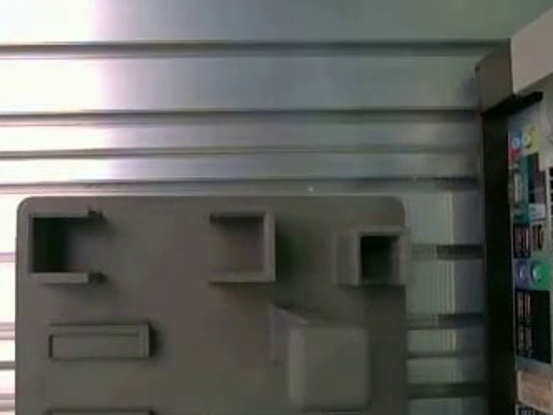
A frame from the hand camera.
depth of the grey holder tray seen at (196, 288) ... 364 mm
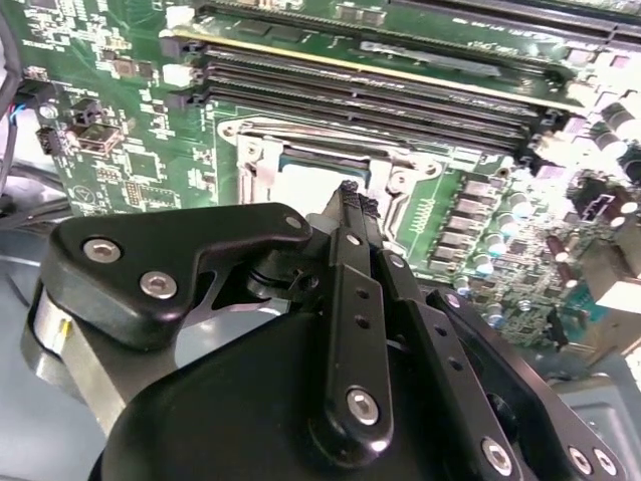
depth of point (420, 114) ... 161 mm
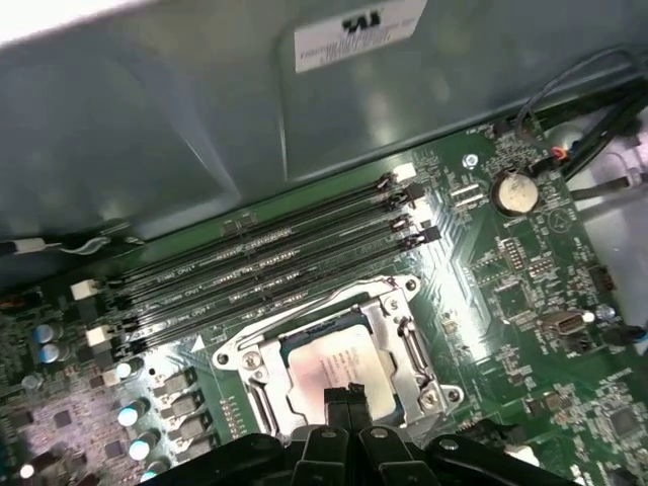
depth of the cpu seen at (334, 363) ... 180 mm
